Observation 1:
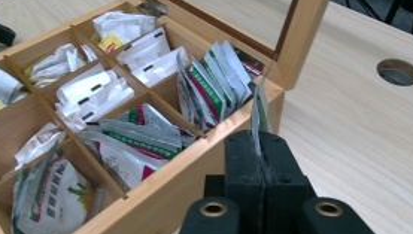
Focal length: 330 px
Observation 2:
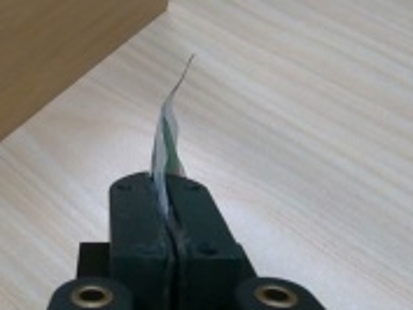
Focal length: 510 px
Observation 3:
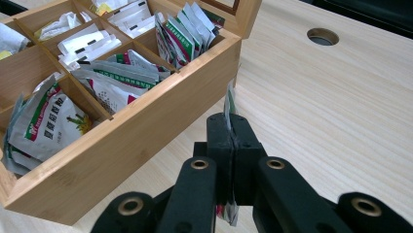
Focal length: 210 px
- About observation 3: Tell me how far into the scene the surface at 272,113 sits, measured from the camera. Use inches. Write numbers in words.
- ten inches
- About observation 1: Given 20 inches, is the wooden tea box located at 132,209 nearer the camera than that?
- yes
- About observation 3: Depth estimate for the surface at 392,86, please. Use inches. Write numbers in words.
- eleven inches
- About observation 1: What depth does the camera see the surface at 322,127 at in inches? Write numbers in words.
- thirteen inches
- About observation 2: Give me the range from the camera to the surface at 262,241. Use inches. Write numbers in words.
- seven inches
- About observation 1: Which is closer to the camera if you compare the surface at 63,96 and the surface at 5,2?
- the surface at 63,96
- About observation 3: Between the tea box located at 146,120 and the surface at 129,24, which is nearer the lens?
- the tea box located at 146,120
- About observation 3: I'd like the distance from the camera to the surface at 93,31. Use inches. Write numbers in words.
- ten inches
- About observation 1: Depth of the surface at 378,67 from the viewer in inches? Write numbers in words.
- sixteen inches
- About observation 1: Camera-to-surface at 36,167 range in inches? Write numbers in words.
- nine inches
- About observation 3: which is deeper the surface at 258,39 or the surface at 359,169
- the surface at 258,39
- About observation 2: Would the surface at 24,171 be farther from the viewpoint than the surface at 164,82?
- no
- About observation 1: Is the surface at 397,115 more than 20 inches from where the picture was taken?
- no
